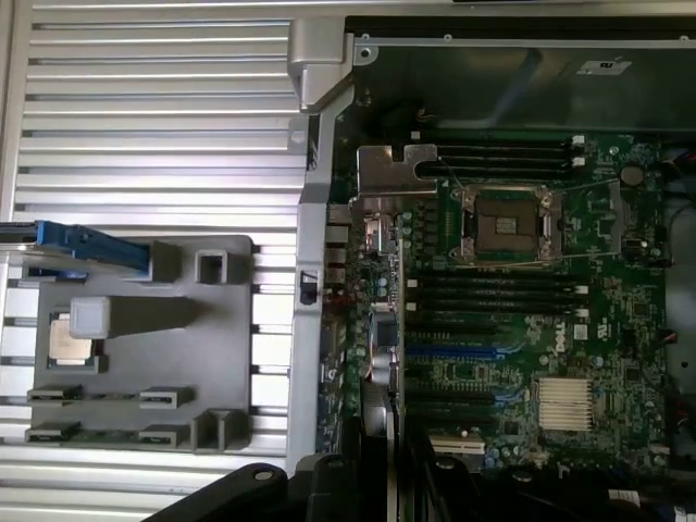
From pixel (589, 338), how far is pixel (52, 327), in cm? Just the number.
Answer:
50.3
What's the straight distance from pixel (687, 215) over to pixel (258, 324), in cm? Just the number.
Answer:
41.2
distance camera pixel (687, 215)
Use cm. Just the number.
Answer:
38.5
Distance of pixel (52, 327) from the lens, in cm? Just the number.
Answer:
40.9
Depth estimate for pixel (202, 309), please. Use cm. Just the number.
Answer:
41.7
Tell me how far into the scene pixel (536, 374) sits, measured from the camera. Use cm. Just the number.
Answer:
38.1
